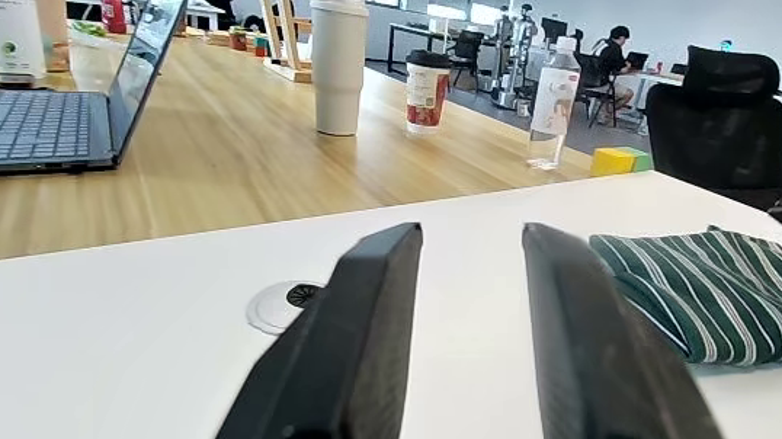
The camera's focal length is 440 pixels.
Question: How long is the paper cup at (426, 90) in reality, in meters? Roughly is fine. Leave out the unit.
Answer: 0.13

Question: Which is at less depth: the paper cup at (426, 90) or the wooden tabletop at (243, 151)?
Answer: wooden tabletop

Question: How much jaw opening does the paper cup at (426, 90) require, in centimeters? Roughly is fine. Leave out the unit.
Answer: 7

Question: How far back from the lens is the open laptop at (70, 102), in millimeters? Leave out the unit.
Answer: 575

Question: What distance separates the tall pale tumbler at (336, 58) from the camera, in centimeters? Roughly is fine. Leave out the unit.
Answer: 62

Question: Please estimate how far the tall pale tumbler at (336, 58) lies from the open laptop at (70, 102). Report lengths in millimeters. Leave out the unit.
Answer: 346

